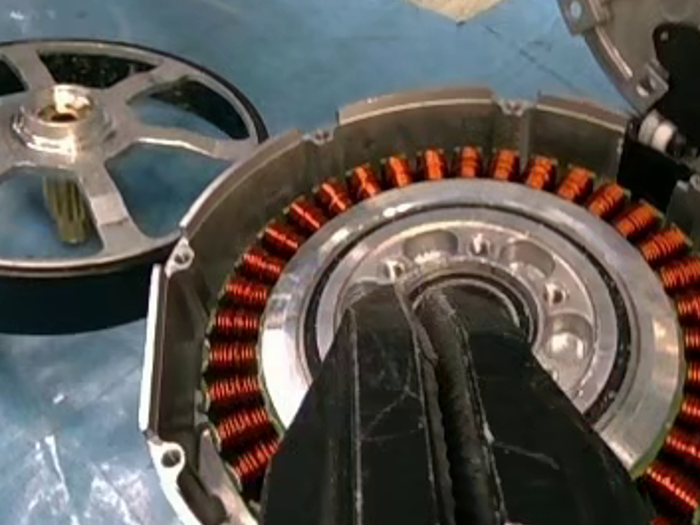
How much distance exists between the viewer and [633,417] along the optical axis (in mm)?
104

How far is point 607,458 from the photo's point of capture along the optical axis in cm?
6.8

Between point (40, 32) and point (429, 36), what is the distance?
4.63 inches

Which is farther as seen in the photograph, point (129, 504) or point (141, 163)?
point (141, 163)

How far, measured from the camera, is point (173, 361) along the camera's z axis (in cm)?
11.4

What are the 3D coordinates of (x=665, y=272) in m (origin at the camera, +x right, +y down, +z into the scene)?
(0.047, 0.002, 0.120)

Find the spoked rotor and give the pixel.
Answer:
(44, 183)

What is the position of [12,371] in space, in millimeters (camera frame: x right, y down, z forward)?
(-66, 22, 152)

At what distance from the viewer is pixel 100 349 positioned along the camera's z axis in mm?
153

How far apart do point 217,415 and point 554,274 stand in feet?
0.177

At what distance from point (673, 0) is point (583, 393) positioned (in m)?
0.062

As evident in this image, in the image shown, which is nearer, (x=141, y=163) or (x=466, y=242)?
(x=466, y=242)

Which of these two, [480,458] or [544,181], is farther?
[544,181]

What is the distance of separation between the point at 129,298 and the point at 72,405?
0.026m

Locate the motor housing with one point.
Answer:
[613, 331]

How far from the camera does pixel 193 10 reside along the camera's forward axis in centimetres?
22.9

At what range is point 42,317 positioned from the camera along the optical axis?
13.4 centimetres

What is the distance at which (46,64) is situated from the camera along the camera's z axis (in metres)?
0.173

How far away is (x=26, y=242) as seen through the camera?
0.175 meters
